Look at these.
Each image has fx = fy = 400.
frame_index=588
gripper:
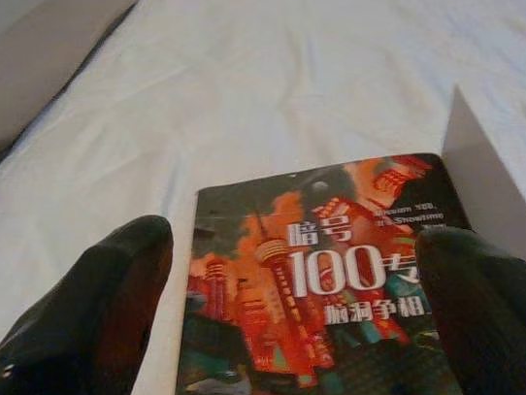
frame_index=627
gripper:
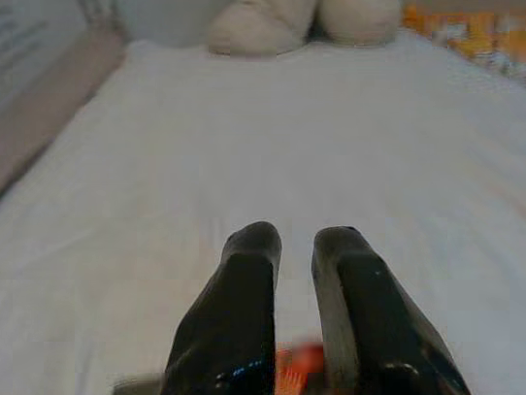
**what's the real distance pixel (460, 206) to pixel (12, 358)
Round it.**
approximately 42cm

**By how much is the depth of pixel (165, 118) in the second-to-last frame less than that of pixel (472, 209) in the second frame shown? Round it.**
7cm

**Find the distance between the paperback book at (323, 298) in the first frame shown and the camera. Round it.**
approximately 18cm

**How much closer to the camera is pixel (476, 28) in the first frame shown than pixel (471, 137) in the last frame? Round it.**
19cm

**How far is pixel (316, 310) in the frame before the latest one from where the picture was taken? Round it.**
approximately 18cm

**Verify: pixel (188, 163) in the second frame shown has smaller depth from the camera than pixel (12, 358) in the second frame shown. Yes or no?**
no

